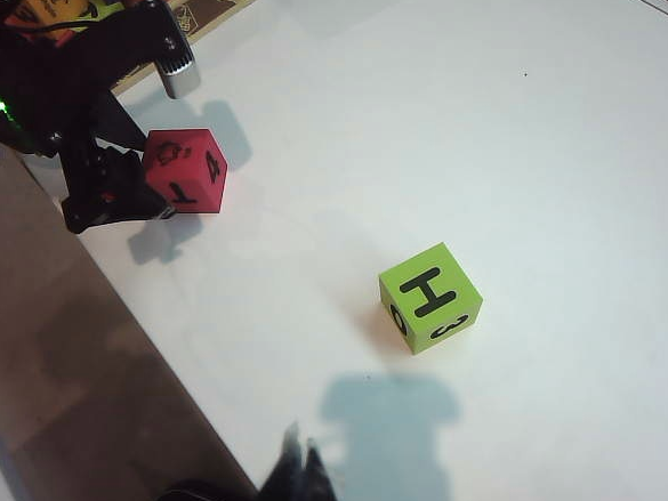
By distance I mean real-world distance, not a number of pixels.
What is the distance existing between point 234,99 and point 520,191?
279 mm

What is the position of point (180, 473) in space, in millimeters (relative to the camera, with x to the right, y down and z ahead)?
(-317, 462, 1087)

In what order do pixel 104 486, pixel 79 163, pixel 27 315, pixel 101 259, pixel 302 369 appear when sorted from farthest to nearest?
pixel 27 315 → pixel 104 486 → pixel 101 259 → pixel 302 369 → pixel 79 163

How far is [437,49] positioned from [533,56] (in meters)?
0.089

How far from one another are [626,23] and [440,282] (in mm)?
346

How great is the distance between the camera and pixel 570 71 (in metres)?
0.472

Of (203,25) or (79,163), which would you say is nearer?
(79,163)

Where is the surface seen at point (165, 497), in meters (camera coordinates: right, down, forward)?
(-0.309, 0.452, 0.961)

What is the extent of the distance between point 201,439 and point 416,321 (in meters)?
0.914

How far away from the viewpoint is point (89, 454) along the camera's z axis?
112.8cm

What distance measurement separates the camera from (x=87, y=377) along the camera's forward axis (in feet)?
3.948

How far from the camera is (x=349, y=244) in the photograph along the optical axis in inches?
16.59

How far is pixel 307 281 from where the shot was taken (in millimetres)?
411

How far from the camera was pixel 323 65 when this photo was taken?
0.512 m

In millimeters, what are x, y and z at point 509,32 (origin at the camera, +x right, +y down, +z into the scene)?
(170, -211, 502)

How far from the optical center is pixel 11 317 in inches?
51.09

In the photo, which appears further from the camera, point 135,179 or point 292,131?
point 292,131

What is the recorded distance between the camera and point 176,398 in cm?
115.3

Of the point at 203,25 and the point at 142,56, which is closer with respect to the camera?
the point at 142,56

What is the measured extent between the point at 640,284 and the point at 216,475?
0.947 metres

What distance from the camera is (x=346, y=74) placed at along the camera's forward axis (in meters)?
0.503

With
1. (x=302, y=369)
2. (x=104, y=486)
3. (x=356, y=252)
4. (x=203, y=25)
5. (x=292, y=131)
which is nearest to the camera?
(x=302, y=369)

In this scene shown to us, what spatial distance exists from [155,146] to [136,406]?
898 millimetres
